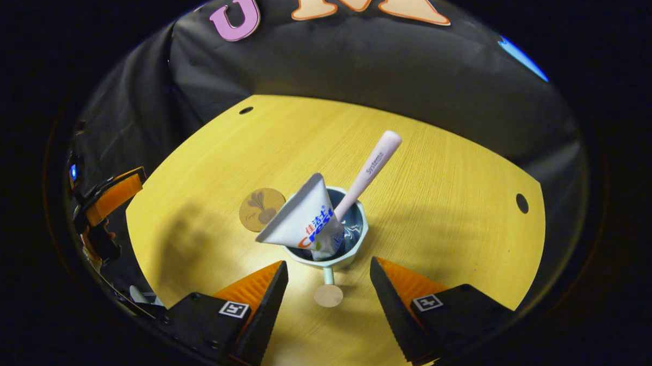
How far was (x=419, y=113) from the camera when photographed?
14.49 inches

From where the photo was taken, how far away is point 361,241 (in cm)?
12.2

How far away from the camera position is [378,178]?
11.12 inches

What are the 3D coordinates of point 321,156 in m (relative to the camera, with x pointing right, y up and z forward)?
(-0.009, 0.057, 0.329)

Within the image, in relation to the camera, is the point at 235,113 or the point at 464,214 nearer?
the point at 464,214

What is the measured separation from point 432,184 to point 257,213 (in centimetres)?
30.2

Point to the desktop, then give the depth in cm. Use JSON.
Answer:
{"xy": [439, 205], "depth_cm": 23.2}

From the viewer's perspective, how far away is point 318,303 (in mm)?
95

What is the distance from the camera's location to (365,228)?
130mm

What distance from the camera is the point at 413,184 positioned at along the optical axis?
26.5cm

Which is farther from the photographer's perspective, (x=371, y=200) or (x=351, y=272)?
(x=371, y=200)

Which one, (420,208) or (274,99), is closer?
(420,208)

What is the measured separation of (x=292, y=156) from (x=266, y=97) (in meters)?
0.453

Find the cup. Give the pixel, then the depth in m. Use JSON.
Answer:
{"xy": [349, 257], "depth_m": 0.118}

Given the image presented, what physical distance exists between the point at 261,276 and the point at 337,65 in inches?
20.07

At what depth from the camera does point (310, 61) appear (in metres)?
0.379

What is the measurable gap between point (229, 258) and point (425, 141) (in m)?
0.459

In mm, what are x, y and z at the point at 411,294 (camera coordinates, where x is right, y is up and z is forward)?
(51, -75, 73)

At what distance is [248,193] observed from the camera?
0.292 meters
